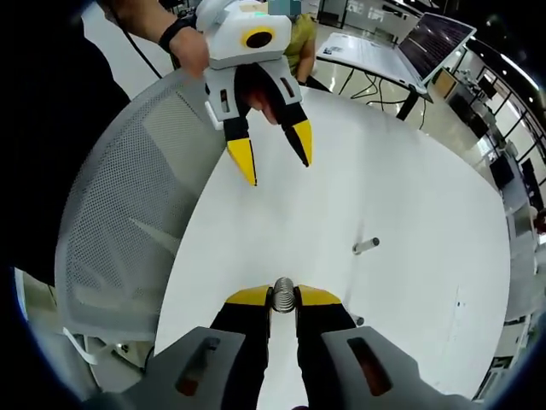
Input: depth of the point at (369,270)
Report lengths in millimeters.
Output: Around 248mm.
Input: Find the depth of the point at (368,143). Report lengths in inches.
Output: Around 13.7in.
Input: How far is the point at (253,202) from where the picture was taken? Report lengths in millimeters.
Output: Around 281mm.
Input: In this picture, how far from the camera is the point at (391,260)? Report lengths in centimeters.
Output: Around 25.4cm.
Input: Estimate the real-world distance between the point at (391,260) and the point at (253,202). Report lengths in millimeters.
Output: Around 249mm.
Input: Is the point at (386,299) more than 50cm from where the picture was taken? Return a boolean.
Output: False
